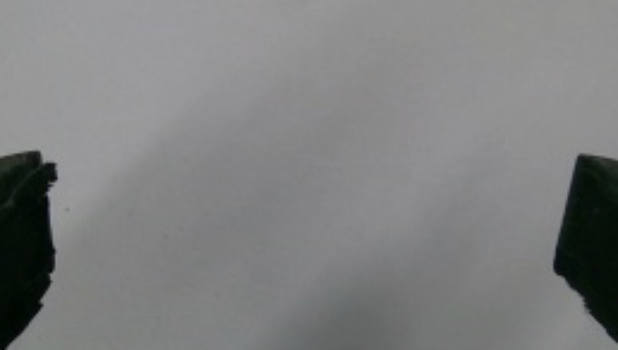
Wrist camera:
> What's the depth of the spot at <497, 17> in this frame? In inches, please. Just the number.
7.0
> Let me know the depth of the spot at <257, 348>. In inches, please. Just the number.
5.9
> what is distance between the spot at <214, 161> and the spot at <92, 327>
In inches, please. Just the number.
2.5
> what is distance of the spot at <214, 161> to the camera
In inches, please. Just the number.
6.6
